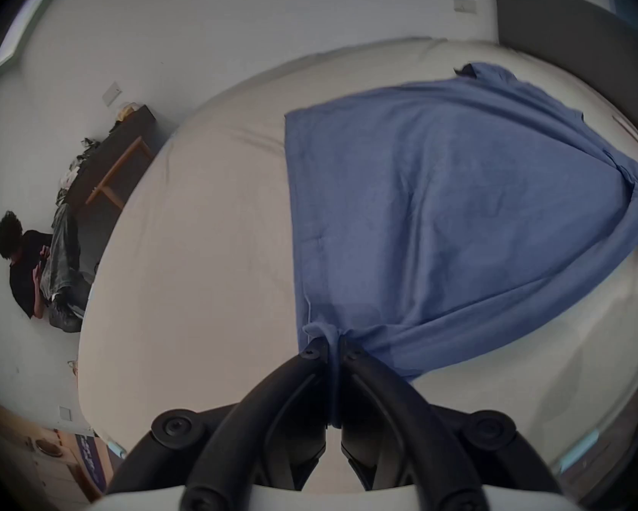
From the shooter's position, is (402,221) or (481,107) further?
(481,107)

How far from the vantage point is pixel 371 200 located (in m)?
0.200

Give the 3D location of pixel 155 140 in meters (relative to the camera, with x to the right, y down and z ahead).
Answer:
(-1.137, -0.764, 1.073)

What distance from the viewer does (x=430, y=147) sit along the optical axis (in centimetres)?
20.9

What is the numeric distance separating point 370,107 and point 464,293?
0.999 ft

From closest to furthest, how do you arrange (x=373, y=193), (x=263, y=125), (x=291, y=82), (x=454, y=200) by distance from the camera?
(x=454, y=200) < (x=373, y=193) < (x=263, y=125) < (x=291, y=82)

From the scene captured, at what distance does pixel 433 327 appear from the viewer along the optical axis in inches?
5.29

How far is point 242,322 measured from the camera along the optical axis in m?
0.192

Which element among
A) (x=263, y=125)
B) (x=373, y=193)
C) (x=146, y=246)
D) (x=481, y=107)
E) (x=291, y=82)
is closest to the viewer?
(x=373, y=193)

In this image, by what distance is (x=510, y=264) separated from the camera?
12.8 cm

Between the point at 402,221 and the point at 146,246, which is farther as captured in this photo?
the point at 146,246

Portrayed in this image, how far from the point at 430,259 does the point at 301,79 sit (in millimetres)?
709

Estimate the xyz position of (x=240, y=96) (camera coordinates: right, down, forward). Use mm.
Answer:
(-330, -628, 680)

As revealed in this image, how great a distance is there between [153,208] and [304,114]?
0.388 meters

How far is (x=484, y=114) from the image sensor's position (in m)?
0.216

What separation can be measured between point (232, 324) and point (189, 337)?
0.065 m

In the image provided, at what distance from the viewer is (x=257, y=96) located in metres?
0.579

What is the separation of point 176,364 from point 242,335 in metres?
0.101

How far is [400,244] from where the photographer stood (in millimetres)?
173

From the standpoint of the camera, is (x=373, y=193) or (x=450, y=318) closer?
(x=450, y=318)

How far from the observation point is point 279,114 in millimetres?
416

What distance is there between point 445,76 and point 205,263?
633mm

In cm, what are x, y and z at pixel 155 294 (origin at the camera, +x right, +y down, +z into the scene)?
(-23.5, 5.9, 25.4)
